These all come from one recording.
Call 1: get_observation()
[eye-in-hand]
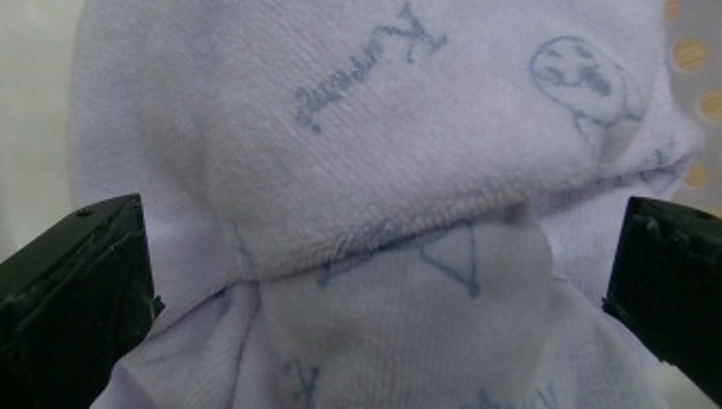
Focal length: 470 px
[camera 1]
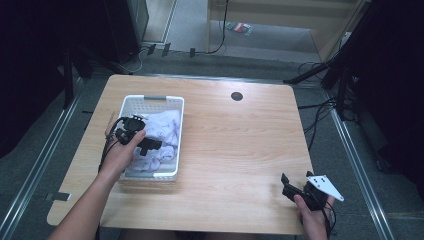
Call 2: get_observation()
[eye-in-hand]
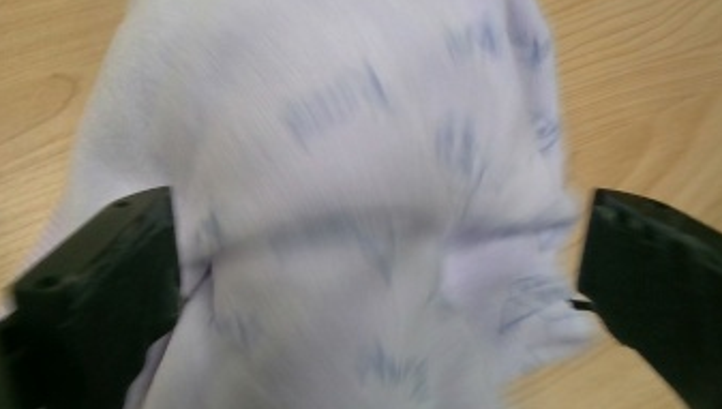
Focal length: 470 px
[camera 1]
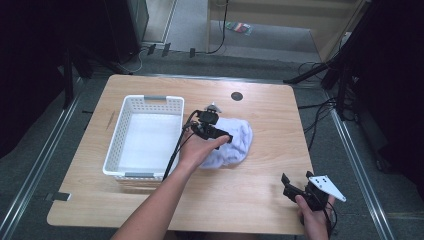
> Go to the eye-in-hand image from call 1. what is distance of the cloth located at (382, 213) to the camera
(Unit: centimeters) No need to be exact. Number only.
7
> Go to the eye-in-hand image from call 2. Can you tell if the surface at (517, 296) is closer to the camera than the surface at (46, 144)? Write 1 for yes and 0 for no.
0
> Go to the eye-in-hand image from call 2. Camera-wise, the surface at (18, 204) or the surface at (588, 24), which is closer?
surface at (18, 204)
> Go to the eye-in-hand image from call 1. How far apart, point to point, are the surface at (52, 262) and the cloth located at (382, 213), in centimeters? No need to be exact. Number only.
5
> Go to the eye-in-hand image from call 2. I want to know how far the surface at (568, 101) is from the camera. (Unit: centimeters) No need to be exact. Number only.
22
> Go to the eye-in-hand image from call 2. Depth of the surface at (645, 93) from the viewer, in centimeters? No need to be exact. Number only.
24
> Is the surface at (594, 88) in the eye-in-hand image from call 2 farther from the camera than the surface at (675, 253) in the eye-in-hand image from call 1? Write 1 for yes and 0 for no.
1
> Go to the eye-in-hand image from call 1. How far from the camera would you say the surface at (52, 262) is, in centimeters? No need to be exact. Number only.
6
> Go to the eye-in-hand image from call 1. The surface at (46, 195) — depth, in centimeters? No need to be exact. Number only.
13
